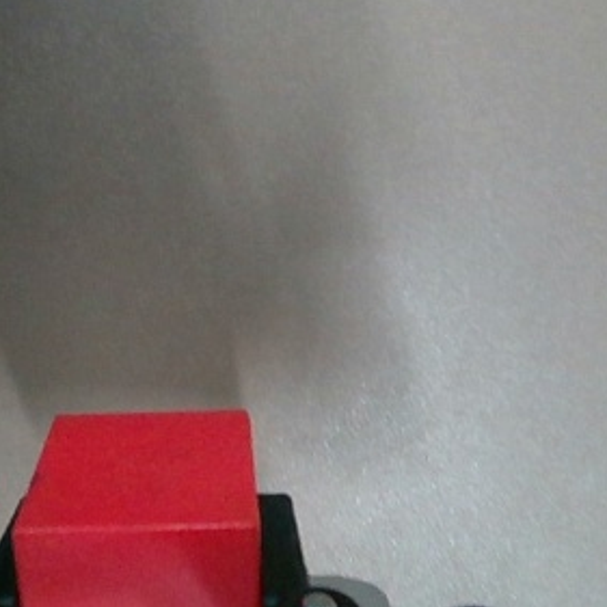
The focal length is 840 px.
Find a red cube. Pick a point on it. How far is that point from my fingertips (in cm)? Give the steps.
Where the fingertips would meet: pixel (155, 538), depth ~ 16.4 cm
Red cube: pixel (135, 528), depth ~ 11.7 cm
Forward = object depth - fingertip depth = 11.7 - 16.4 = -4.7 cm
Right of the fingertips ~ 0.0 cm
Down from the fingertips ~ -1.8 cm
Straight-line distance = sqrt(forward**2 + right**2 + down**2) = sqrt((-4.7)**2 + 0.0**2 + (-1.8)**2) = 5.0 cm
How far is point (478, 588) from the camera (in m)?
0.194
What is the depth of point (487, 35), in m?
0.184
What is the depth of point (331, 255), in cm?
19.0
